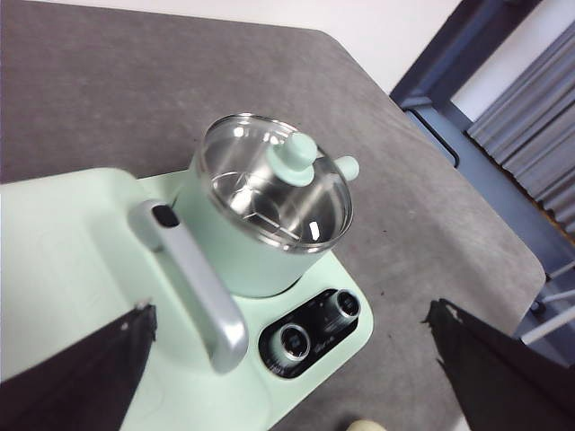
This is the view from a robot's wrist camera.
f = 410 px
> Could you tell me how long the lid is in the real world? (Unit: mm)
about 153 mm
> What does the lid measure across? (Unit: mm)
about 100 mm
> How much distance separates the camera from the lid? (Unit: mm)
about 377 mm
